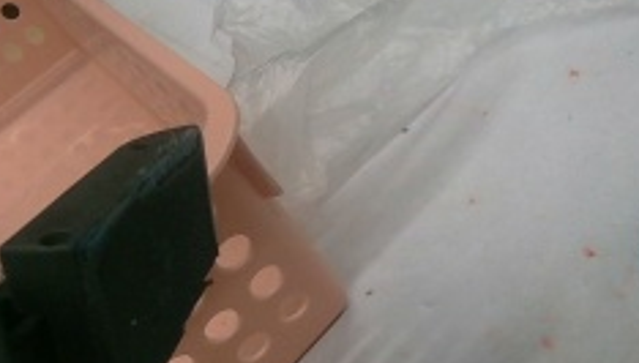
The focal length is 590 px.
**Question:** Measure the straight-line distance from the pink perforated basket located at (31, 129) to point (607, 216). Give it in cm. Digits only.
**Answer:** 29

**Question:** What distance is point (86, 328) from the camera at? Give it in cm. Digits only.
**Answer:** 7

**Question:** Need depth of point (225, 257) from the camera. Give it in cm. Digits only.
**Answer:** 14

